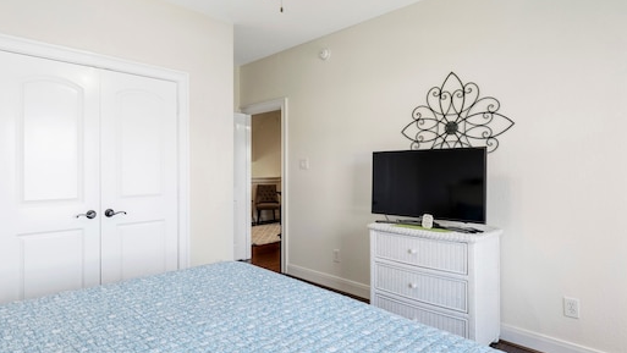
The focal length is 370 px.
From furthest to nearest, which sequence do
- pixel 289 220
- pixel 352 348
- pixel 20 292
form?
pixel 289 220, pixel 20 292, pixel 352 348

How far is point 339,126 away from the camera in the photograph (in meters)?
3.60

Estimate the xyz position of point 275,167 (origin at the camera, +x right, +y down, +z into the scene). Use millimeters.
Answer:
(-845, -194, 8139)

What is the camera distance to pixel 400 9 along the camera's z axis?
3103 millimetres

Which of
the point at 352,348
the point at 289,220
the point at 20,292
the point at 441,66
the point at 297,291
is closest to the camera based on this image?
the point at 352,348

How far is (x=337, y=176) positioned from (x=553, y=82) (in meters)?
1.89

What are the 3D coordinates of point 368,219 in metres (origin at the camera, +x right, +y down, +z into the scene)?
(0.50, 0.39, 3.41)

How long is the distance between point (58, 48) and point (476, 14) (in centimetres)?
288

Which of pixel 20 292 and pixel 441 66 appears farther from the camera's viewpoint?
pixel 441 66

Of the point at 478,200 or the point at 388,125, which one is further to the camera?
the point at 388,125

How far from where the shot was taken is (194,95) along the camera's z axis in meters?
3.06

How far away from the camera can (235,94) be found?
15.4ft

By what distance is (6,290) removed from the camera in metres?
2.17

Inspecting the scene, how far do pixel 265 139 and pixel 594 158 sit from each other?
6.57 m

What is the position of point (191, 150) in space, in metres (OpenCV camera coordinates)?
(-1.02, -0.21, 3.03)

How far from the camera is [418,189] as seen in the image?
273 cm

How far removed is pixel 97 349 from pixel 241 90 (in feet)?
12.9

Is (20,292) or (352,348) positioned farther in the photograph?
(20,292)

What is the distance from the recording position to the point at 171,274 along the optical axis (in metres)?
1.96

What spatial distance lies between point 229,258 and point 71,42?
205 centimetres

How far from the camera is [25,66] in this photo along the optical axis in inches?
86.8

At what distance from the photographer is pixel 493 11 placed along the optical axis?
2.62m

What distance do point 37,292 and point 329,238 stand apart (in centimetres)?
240
